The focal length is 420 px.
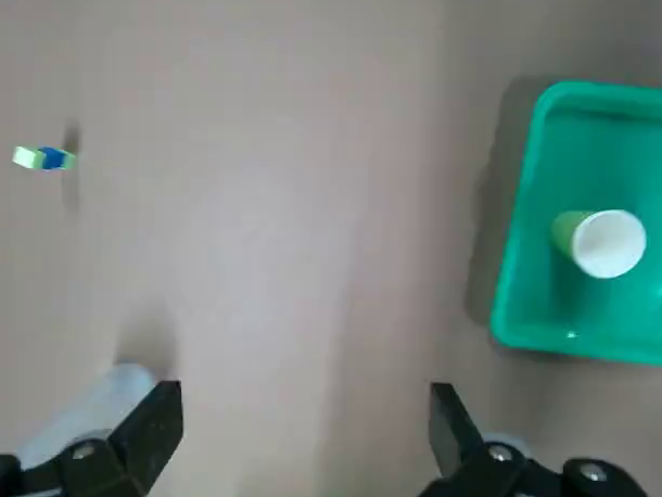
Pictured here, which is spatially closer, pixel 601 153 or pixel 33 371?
pixel 601 153

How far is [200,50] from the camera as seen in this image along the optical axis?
53.2cm

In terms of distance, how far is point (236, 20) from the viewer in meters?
0.521

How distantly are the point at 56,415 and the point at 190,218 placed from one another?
1.307 feet

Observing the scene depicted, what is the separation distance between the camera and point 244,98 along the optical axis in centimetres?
54.0

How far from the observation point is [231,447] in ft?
2.133

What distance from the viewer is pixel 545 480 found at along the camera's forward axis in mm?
94

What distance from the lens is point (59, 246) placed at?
23.66 inches

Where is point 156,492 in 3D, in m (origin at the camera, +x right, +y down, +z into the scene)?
(-0.284, 0.398, 0.678)

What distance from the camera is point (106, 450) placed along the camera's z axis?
0.098 meters

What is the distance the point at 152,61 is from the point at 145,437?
546mm

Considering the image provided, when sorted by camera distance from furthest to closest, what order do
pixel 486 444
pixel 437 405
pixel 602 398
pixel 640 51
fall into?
1. pixel 602 398
2. pixel 640 51
3. pixel 437 405
4. pixel 486 444

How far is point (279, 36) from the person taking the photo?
0.522 metres

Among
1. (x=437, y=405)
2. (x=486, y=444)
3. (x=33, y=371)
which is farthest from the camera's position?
(x=33, y=371)

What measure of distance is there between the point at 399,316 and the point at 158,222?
35.9 centimetres

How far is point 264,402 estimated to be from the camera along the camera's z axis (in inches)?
24.76

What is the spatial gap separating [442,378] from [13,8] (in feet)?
2.468

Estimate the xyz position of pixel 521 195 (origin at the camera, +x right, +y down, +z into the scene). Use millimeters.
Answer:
(231, -64, 510)

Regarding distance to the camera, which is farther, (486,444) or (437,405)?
(437,405)

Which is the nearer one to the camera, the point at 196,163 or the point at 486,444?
the point at 486,444

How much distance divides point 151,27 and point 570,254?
57.6cm

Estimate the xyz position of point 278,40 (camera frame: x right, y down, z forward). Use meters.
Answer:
(-0.065, -0.258, 0.523)

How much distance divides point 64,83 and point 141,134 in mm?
119
